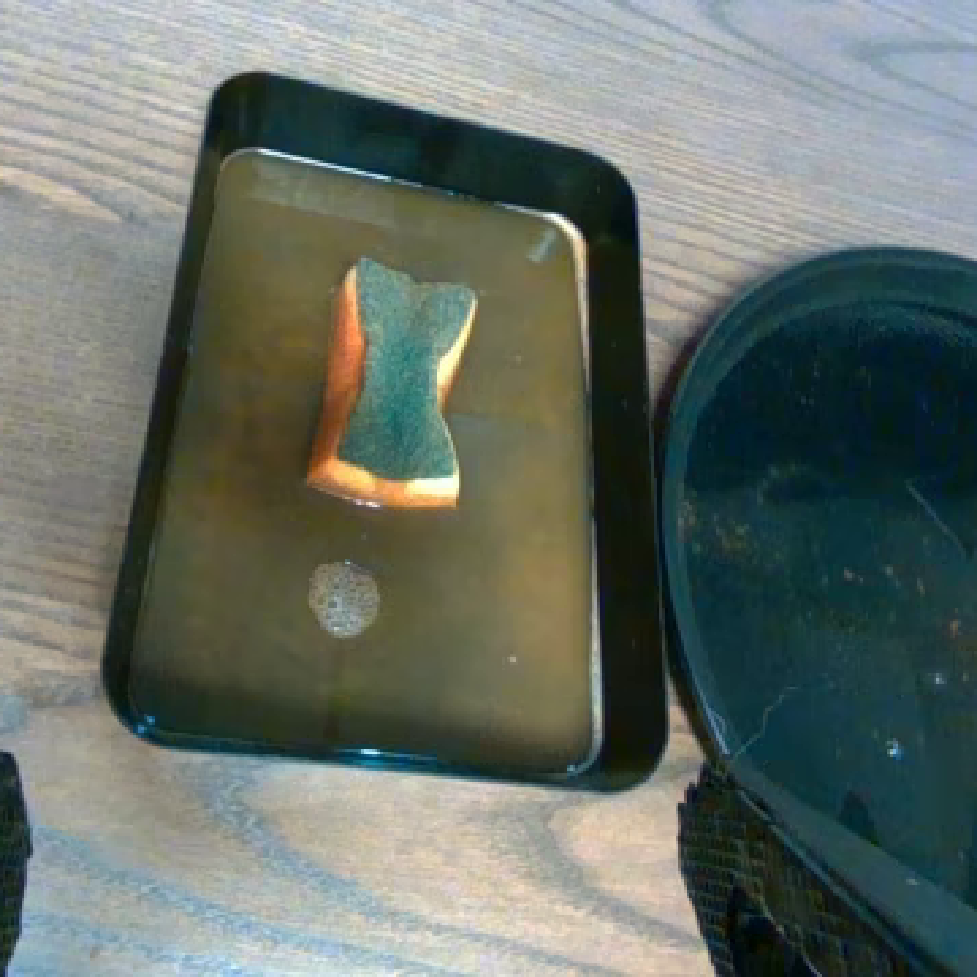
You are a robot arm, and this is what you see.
Is the small rectangular tray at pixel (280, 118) located at the right of the gripper, in this picture? Write 1 for yes and 0 for no. -> 0
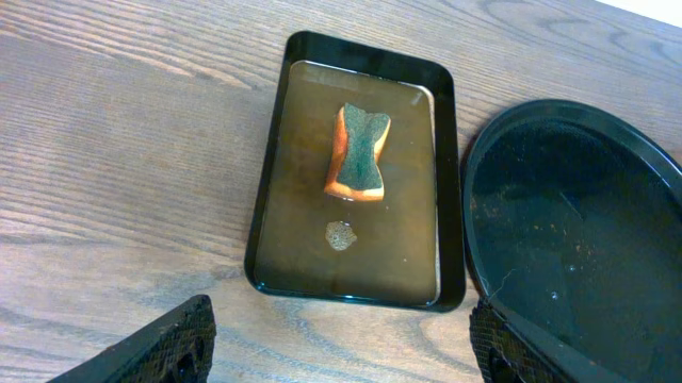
Is the small rectangular tray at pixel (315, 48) located at the right of the gripper, in this picture? Write 1 for yes and 0 for no. -> 0
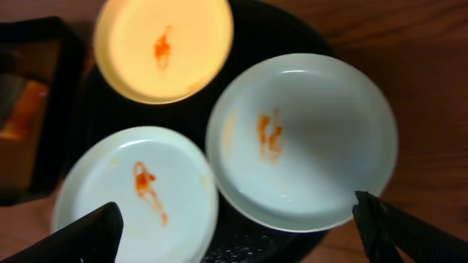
Is the tray at pixel (272, 35) located at the right of the gripper, in this picture? Write 1 for yes and 0 for no. -> 1
